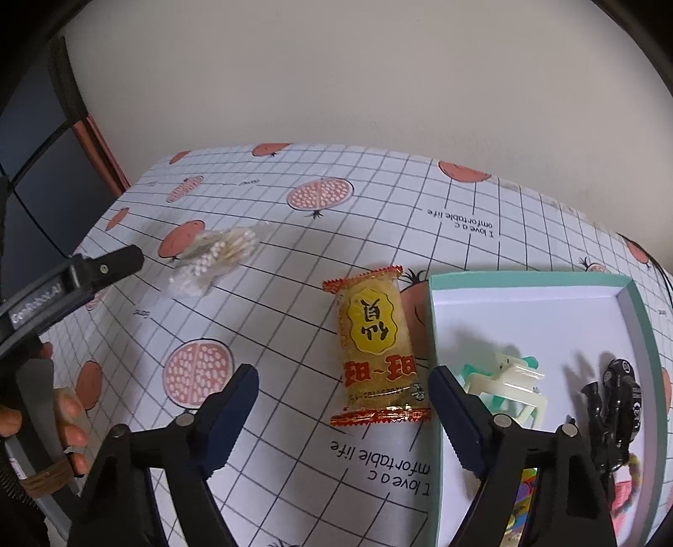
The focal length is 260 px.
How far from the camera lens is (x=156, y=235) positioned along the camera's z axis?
11.20 inches

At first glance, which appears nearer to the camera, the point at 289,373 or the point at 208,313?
the point at 289,373

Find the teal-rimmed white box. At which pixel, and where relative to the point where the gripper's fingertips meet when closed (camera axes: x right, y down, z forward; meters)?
(521, 280), offset (0.127, -0.048, 0.022)

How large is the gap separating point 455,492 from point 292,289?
0.18 meters

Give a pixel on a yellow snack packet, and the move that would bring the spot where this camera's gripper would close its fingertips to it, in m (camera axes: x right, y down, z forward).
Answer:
[376, 345], offset (0.019, -0.009, 0.013)

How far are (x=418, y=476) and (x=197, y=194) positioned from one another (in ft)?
1.37

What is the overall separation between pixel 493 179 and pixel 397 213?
146mm

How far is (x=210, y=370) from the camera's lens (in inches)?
6.81

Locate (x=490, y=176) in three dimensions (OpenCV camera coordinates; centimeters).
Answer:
(18.3, -14.6, 25.2)

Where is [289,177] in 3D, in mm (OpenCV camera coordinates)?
(-64, -148, 295)

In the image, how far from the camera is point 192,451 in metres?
0.06

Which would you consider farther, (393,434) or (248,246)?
(248,246)

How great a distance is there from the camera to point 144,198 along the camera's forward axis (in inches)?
14.56

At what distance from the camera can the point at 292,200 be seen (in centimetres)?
26.7

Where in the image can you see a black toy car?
(626, 396)

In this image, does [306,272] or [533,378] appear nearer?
[533,378]

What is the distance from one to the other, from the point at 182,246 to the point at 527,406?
34.3cm

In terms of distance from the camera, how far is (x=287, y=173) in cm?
30.2

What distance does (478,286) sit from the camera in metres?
0.16

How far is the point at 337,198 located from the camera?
0.26 m
